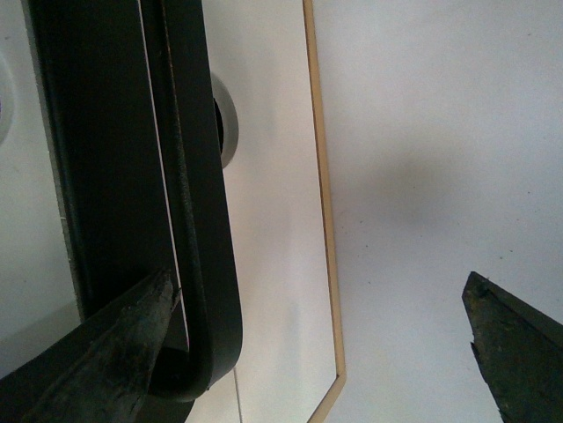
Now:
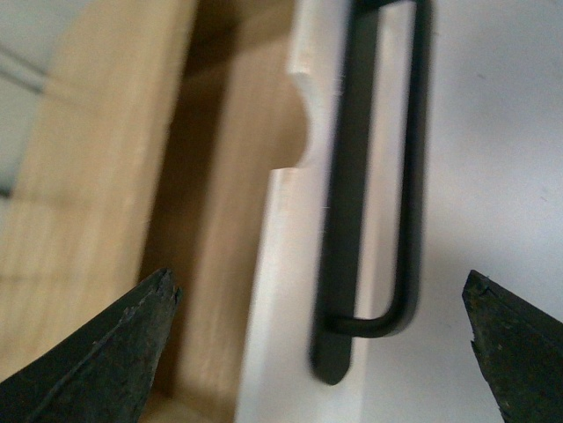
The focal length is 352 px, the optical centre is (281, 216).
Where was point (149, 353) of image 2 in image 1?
on the gripper
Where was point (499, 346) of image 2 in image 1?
on the gripper
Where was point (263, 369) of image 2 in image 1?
out of view
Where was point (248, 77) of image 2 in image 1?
out of view
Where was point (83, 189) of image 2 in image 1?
out of view
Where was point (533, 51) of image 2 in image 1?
out of view
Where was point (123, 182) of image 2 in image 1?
out of view
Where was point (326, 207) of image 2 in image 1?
moved
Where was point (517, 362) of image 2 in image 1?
on the gripper
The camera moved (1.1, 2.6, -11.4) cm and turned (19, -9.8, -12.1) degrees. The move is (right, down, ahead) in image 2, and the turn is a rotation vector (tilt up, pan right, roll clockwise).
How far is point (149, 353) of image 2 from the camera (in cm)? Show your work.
In image 1: it moves with the camera, so can't triangulate
Depth by eye ≈ 8.5 cm
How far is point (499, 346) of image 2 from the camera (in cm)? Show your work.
In image 1: it moves with the camera, so can't triangulate
Depth by eye ≈ 8.4 cm
